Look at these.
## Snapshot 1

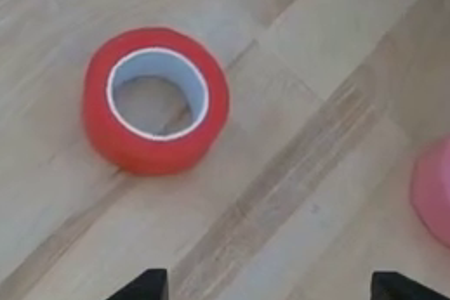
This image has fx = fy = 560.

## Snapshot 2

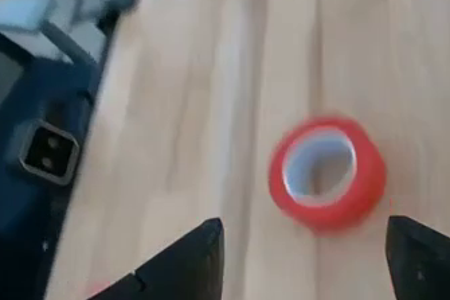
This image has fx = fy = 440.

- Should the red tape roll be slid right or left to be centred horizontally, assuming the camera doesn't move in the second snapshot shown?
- left
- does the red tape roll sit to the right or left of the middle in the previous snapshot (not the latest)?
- left
